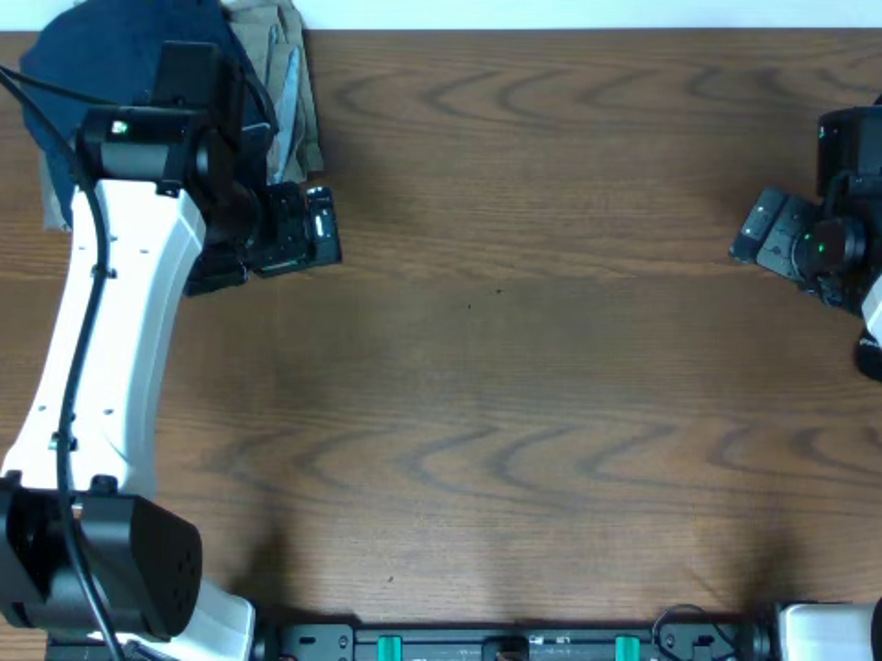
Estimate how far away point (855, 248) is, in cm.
53.5
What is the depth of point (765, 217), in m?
0.731
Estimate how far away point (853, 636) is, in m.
0.563
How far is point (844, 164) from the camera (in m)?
0.601
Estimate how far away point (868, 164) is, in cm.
57.9
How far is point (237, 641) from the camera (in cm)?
66.3
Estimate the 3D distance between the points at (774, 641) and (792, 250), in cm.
32.6
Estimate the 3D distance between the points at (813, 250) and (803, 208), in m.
0.084
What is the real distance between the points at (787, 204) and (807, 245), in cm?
5.8
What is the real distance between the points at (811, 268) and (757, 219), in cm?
9.1
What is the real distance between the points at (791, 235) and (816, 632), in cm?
31.7
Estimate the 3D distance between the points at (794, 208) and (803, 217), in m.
0.011
